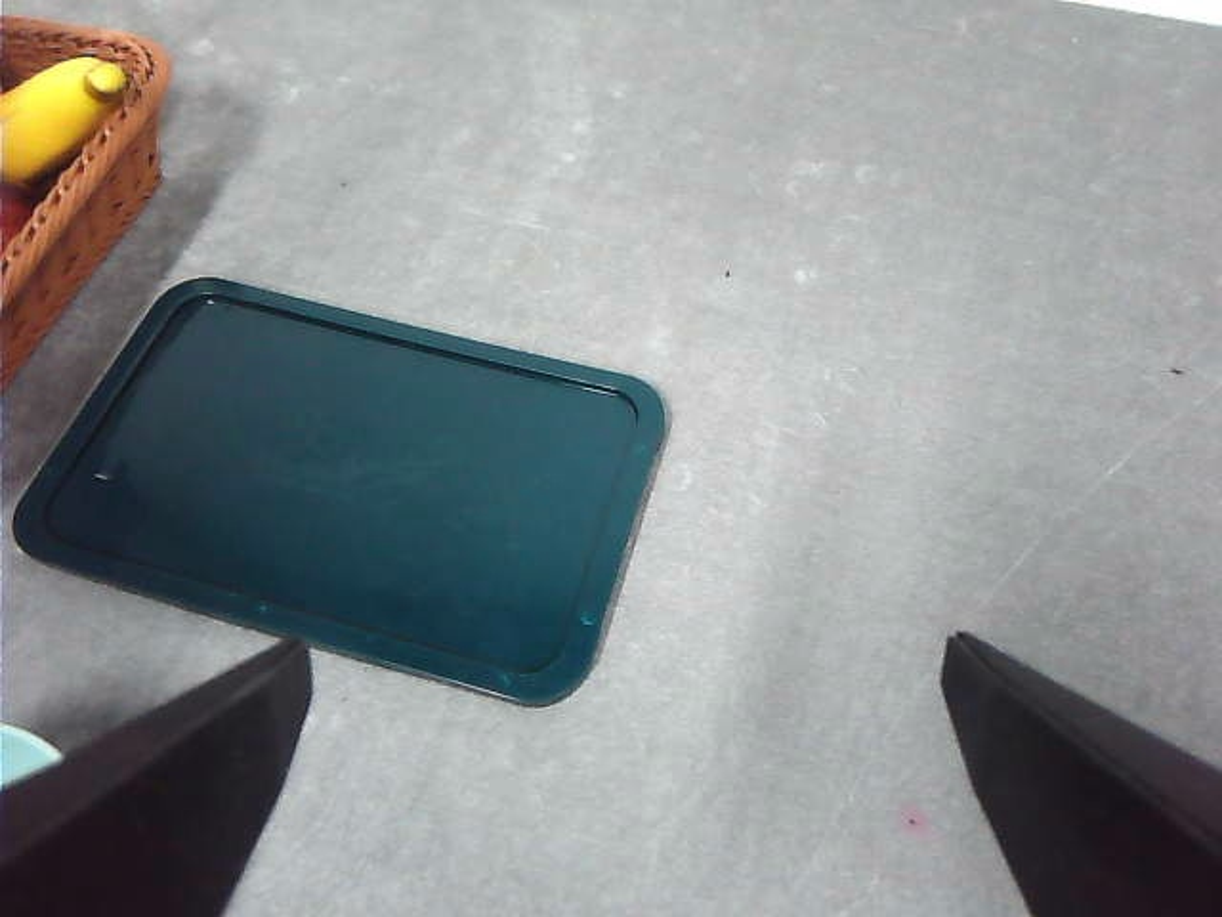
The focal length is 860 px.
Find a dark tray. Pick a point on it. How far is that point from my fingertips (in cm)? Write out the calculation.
Where the fingertips would meet: at (633, 663), depth ~ 12.3 cm
Dark tray: at (354, 480), depth ~ 39.9 cm
Ahead = object depth - fingertip depth = 39.9 - 12.3 = 27.6 cm
Right of the fingertips ~ -12.7 cm
Down from the fingertips ~ -1.8 cm
Total distance = sqrt(ahead**2 + right**2 + down**2) = sqrt(27.6**2 + (-12.7)**2 + (-1.8)**2) = 30.4 cm
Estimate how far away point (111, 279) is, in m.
0.463
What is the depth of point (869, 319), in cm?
44.8
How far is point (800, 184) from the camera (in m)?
0.496
